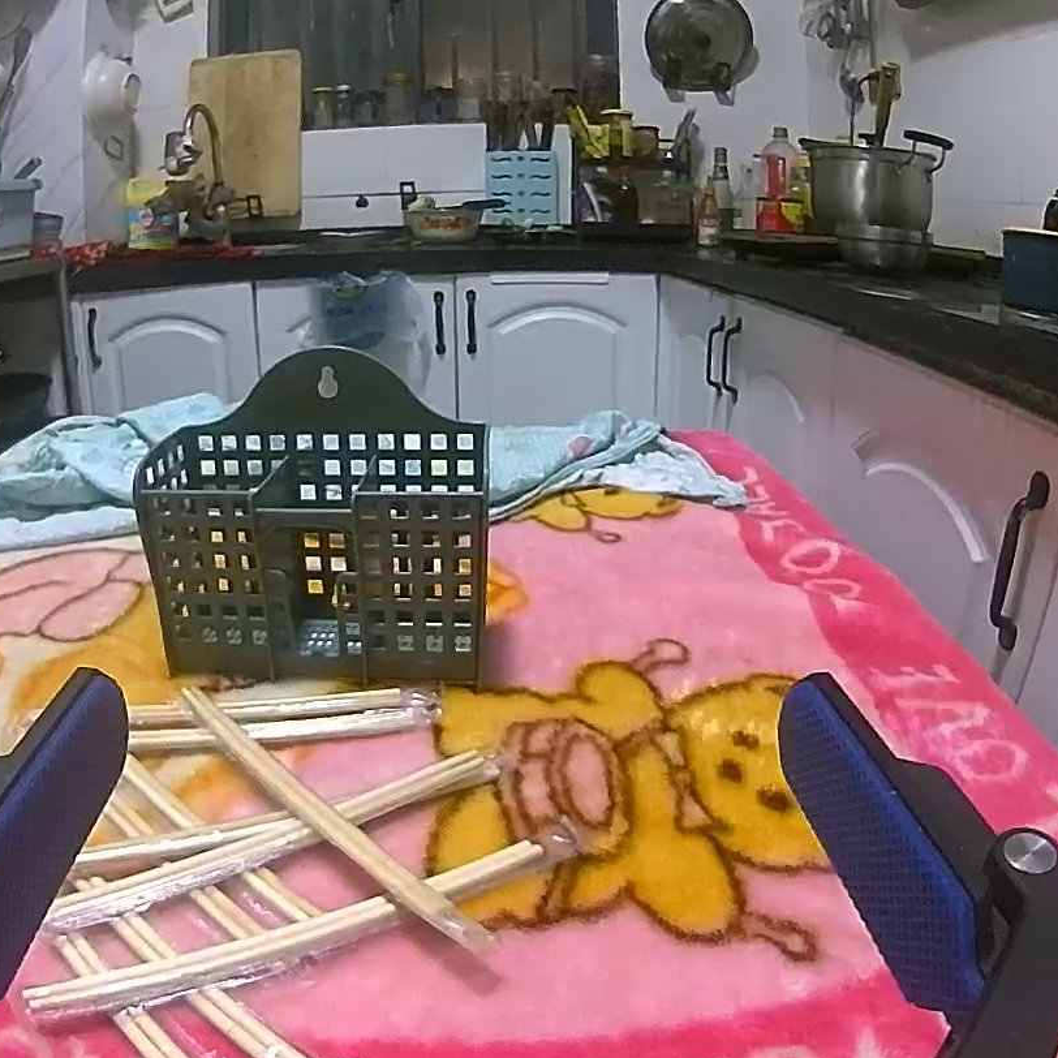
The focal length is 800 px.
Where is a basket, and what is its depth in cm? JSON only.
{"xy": [314, 529], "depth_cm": 37.8}
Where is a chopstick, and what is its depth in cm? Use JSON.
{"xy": [241, 747], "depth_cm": 32.6}
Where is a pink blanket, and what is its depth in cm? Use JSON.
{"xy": [683, 1053], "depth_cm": 18.5}
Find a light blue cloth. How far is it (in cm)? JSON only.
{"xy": [68, 482], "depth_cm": 62.6}
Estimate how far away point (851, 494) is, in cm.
72.9
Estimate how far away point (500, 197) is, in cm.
200.2
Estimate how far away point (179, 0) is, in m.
1.88
